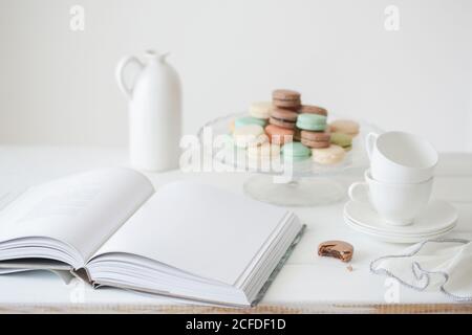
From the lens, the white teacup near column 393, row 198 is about 1.60 m away.
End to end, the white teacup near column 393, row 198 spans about 0.11 m.
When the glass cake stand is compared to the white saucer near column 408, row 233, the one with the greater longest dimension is the glass cake stand.
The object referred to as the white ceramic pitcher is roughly 0.20 m long.
